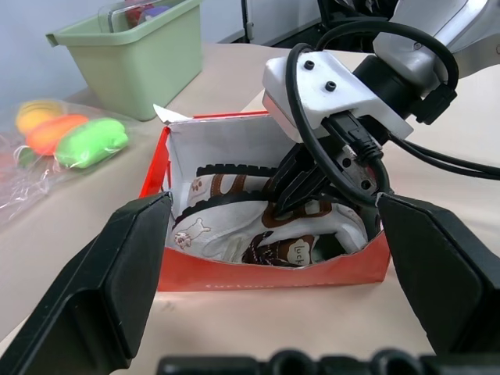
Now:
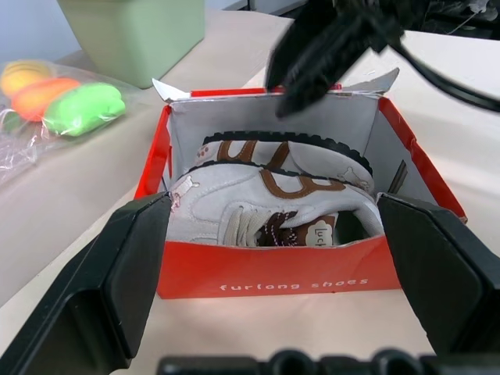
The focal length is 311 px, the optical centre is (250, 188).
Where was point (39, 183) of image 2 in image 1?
[51, 212]
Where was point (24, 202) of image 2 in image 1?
[38, 230]
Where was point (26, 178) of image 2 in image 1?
[39, 208]
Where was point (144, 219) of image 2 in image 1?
on the gripper
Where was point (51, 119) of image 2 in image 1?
[61, 154]
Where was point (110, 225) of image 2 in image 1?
on the gripper
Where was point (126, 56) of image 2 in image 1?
[129, 93]
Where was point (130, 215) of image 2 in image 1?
on the gripper
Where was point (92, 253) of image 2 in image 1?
on the gripper
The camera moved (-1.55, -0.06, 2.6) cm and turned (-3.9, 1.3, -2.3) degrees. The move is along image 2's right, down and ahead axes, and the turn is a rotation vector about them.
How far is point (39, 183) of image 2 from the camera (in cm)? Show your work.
In image 1: (51, 212)
Lens distortion: small
Without the rotation = (51, 212) rotated by (3.9, -1.3, 2.3) degrees = (41, 183)
Disparity in x = 41 − 39 = 2 px, too small to triangulate
Estimated depth ≈ 32.0 cm
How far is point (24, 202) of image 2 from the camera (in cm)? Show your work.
In image 1: (38, 230)
Lens distortion: small
Without the rotation = (38, 230) rotated by (3.9, -1.3, 2.3) degrees = (28, 200)
Disparity in x = 28 − 24 = 4 px, too small to triangulate
Estimated depth ≈ 30.1 cm
